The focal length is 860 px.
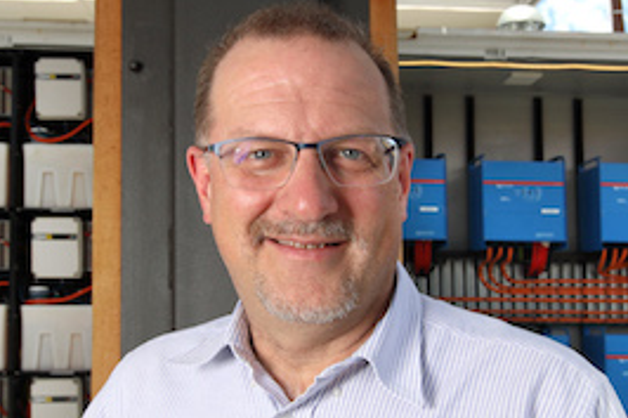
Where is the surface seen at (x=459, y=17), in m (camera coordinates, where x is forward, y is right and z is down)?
(8.30, 1.42, -1.86)

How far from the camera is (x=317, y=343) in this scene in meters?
1.17

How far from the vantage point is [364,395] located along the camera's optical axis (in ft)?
3.56

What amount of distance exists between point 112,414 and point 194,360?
15 centimetres

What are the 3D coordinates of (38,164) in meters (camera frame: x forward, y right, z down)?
(4.89, -1.55, -0.26)

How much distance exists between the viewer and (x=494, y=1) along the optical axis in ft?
17.5

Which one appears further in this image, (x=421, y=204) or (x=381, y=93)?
(x=421, y=204)

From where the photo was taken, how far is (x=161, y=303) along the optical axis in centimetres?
158

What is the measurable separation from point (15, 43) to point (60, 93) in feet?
1.25

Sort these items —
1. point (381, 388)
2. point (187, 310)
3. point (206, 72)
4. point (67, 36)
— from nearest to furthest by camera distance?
1. point (381, 388)
2. point (206, 72)
3. point (187, 310)
4. point (67, 36)

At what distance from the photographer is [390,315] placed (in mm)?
1122

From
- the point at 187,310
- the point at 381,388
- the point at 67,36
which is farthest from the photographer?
the point at 67,36

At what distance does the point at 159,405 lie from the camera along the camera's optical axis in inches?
47.5

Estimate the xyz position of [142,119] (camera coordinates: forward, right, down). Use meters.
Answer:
(1.58, -0.31, -0.17)

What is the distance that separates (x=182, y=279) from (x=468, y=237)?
430 cm

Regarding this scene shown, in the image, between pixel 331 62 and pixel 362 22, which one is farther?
pixel 362 22

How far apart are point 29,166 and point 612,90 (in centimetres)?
364

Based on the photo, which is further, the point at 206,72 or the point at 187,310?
the point at 187,310

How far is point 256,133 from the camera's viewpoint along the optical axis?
3.78 ft

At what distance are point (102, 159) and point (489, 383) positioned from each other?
0.86 metres

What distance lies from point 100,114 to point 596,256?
4.74 m

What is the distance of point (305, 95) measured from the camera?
1.14 metres

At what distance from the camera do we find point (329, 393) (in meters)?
1.11
